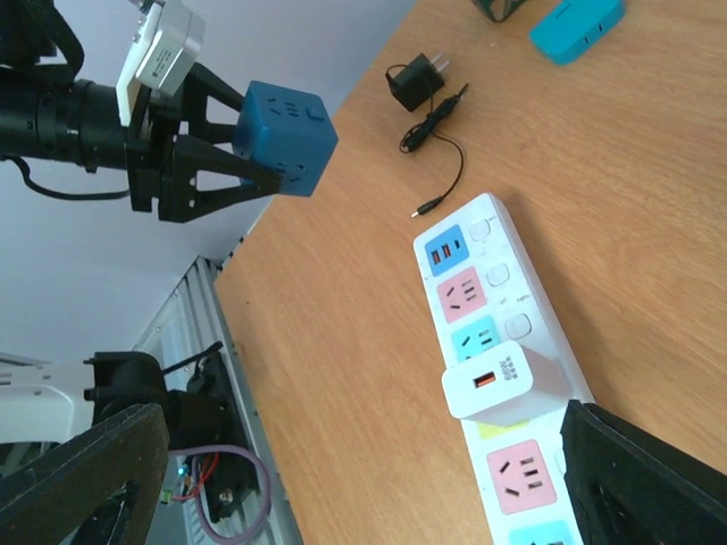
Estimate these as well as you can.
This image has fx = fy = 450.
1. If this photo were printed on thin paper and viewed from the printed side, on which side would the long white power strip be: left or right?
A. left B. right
B
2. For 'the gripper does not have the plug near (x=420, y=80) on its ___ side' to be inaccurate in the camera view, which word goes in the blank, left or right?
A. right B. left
A
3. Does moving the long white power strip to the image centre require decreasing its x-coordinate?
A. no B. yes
B
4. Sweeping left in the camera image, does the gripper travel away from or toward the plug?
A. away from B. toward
A
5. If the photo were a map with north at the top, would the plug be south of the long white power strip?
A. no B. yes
A
